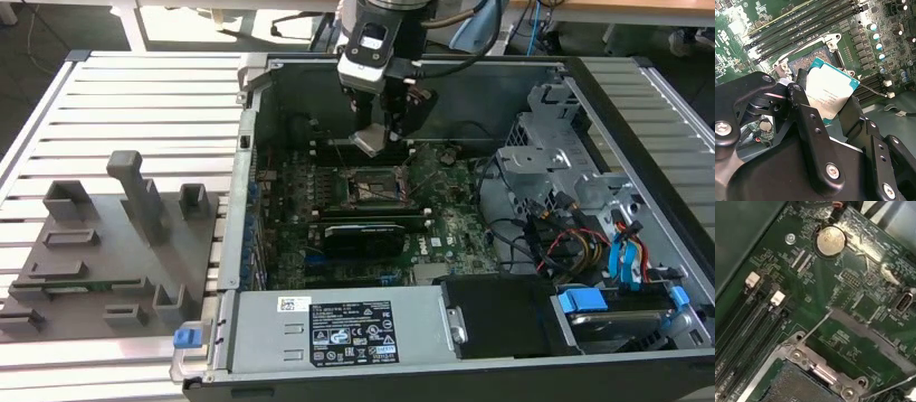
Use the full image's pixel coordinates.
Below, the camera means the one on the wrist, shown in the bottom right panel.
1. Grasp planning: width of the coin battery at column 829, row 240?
0.020 metres
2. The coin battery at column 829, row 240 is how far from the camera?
0.235 metres
